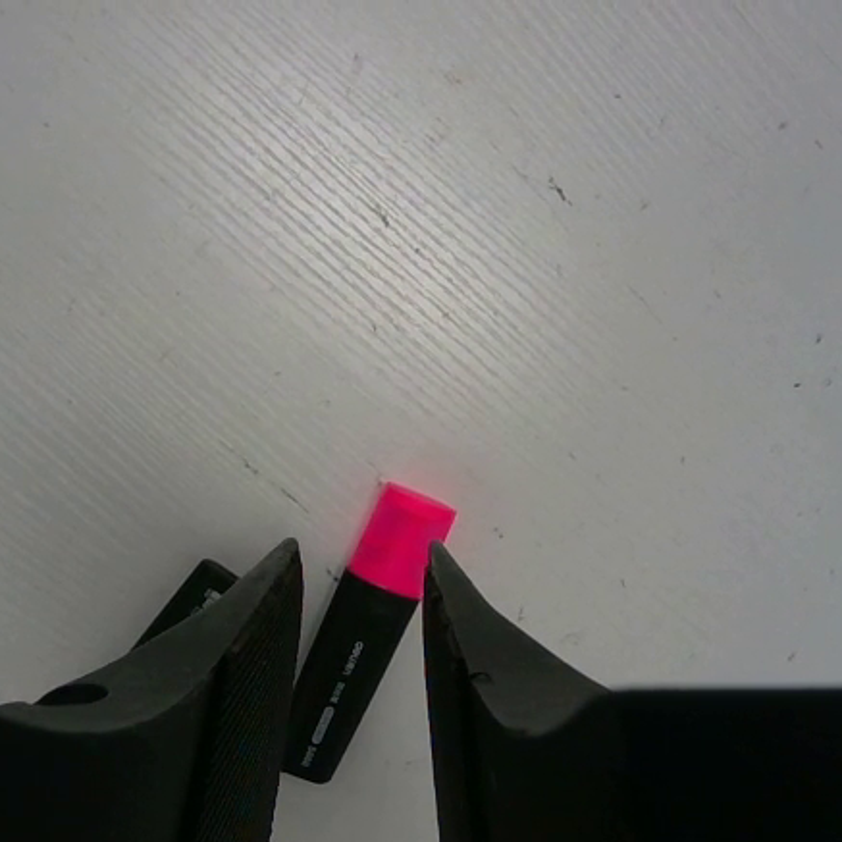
1. Width of the pink-capped marker please. Report lengths in inches. Roughly is fine. Leave out the unit.
1
2. how long the pink-capped marker in real life
Report lengths in inches. Roughly is fine. Leave out the unit.
4
3. How far does the camera sit from the pink-capped marker (inches)? Roughly is fine. Leave out the unit.
10
